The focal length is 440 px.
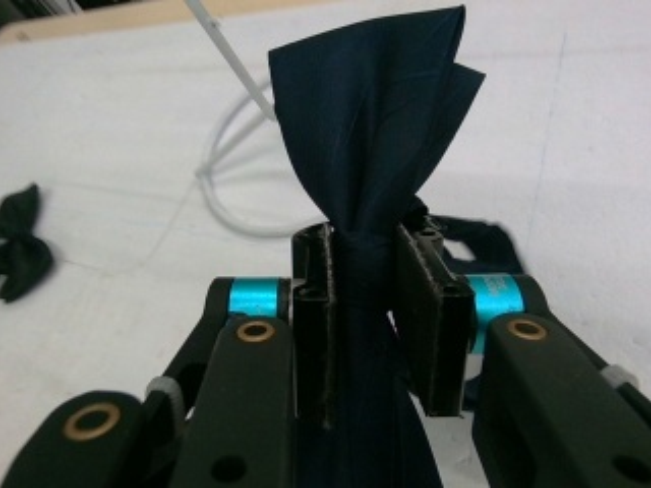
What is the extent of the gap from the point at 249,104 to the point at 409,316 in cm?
25.5

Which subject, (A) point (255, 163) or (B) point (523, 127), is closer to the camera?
(B) point (523, 127)

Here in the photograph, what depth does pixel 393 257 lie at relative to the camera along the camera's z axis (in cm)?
10.0

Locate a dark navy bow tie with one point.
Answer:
(371, 112)

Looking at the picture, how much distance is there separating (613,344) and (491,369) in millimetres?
121

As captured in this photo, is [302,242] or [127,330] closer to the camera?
[302,242]

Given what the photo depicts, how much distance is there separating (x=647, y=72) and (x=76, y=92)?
1.460ft

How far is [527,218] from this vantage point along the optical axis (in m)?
0.20

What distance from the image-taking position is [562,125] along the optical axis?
213 millimetres

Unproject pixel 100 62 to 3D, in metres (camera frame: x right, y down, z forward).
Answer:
(-0.221, -0.179, 0.427)

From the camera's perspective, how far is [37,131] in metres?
0.41

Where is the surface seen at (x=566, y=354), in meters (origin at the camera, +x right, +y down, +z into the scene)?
(0.035, 0.016, 0.064)

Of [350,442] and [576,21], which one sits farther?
[576,21]

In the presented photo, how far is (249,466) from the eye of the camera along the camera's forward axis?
0.04 metres

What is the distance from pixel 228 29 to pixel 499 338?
37.2 cm

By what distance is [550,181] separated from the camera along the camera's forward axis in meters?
0.20

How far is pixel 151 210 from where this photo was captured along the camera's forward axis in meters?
0.29

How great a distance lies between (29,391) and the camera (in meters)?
0.25
